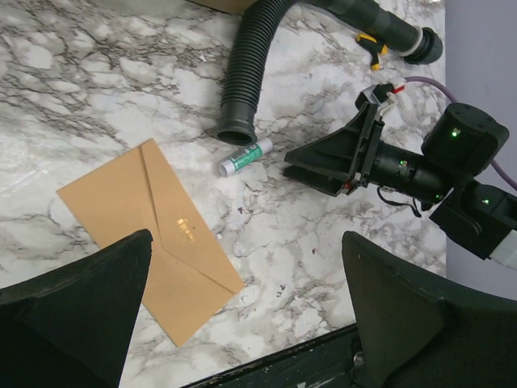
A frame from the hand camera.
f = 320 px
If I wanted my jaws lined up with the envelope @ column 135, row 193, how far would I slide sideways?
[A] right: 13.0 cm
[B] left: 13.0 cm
B
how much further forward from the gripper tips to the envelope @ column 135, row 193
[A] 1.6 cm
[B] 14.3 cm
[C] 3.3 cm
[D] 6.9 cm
B
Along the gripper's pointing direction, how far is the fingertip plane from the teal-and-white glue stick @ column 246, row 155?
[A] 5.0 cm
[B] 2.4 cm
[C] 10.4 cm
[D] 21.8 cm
D
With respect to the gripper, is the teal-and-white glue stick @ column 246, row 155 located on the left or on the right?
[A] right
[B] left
B
